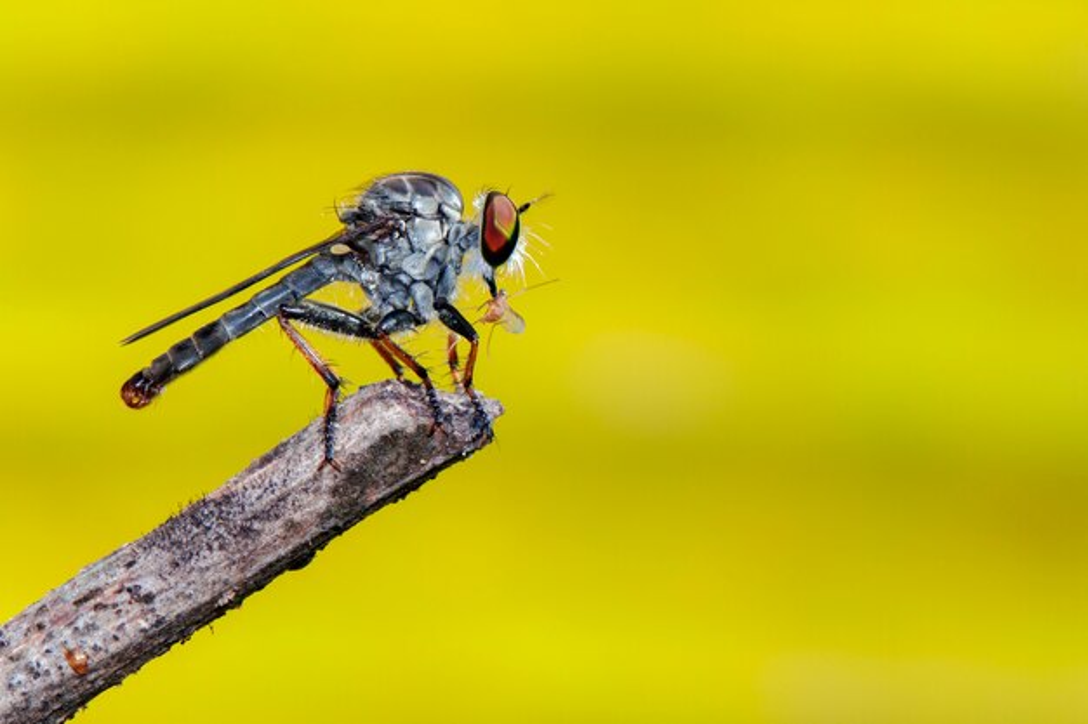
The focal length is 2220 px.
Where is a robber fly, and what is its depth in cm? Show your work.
Location: (386, 269)
Edges: (122, 388), (529, 204)
Span in the image = √((529 - 122)² + (388 - 204)²) = 447 px
Physical span ≈ 1.6 cm
Distance = focal length × physical span / span in the image = 2220 × 1.6 / 447 = 7.9 cm
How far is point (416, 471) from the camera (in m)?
0.056
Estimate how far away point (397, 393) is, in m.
0.056
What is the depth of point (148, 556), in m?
0.055
